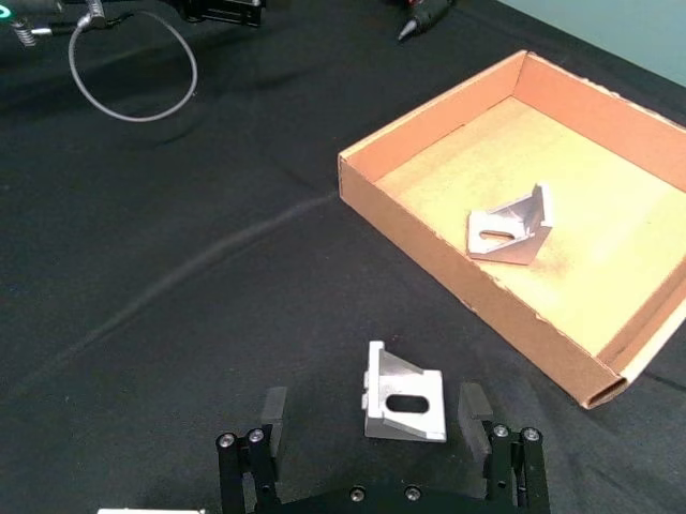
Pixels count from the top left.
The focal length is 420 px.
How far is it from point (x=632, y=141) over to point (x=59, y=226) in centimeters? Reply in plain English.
The straight-line distance between point (x=632, y=141) and point (x=59, y=226) is 41.9 cm.
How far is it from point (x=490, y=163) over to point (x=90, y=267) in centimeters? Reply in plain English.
The straight-line distance between point (x=490, y=163) and point (x=90, y=267) is 29.0 cm.
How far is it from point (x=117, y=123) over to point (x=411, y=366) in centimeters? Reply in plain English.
The straight-line distance between point (x=117, y=123) and point (x=411, y=366) is 31.1 cm.
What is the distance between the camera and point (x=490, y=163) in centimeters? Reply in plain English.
Along the camera's viewing axis, point (x=490, y=163) is 32.1 cm out.
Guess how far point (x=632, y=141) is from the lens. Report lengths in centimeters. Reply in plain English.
As far as I can tell, point (x=632, y=141) is 31.4 cm from the camera.
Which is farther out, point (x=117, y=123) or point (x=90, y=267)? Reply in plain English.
Of point (x=117, y=123) and point (x=90, y=267), the one farther from the camera is point (x=117, y=123).
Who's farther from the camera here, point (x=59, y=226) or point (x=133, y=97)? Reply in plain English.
In this photo, of point (x=59, y=226) and point (x=133, y=97), the more distant one is point (x=133, y=97).
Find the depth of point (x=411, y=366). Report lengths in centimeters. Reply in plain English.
From the lens, point (x=411, y=366) is about 21.4 cm away.
